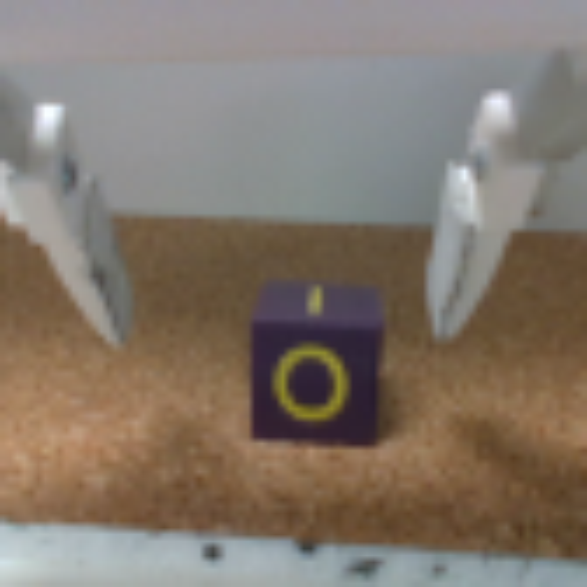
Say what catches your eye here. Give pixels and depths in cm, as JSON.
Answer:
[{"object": "block", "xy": [310, 373], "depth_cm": 19.6}]

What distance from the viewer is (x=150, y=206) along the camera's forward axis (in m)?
0.461

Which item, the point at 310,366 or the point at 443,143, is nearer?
the point at 310,366

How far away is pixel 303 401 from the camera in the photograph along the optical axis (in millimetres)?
198

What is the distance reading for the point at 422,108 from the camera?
426 mm

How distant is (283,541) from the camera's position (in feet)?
0.560

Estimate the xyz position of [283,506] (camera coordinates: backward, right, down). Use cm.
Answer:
(-17.7, -0.4, 5.1)

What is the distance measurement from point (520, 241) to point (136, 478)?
0.948 ft

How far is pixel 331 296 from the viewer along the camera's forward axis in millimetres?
208

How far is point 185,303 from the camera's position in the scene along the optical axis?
309 millimetres

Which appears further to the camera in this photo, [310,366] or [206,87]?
[206,87]

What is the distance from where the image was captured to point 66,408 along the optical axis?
0.220 metres

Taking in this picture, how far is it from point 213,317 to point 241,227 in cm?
15.2

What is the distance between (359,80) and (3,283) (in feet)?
0.735

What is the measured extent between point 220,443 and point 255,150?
0.889 feet

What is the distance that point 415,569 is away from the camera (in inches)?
6.60

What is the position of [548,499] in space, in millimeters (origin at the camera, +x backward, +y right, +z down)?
(-181, 61, 50)
